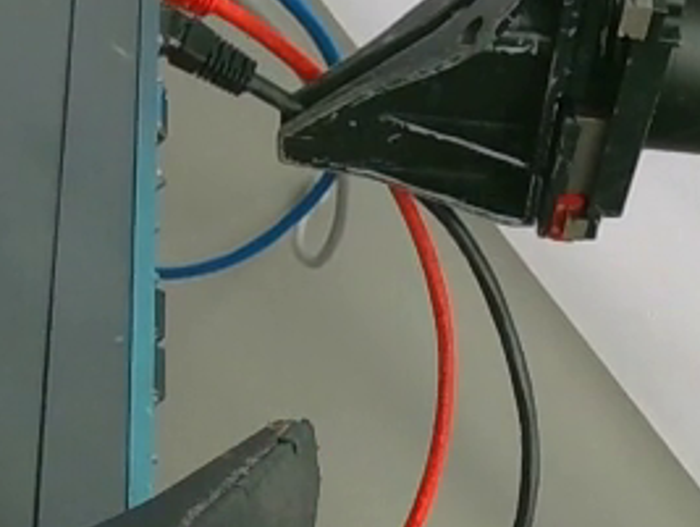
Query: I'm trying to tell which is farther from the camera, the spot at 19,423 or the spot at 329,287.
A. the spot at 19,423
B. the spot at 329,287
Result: B
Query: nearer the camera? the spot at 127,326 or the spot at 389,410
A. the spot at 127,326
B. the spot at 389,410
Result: A
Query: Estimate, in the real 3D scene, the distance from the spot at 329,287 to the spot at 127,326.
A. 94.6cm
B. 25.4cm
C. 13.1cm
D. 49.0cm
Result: D
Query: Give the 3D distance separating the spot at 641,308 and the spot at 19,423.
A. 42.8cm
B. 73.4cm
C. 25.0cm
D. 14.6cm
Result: B
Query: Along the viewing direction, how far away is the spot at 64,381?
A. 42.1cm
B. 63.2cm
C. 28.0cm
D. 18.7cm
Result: D
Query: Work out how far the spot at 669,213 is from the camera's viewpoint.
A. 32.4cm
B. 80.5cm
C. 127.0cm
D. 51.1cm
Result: B
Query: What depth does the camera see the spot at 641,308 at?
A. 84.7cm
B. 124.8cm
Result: A
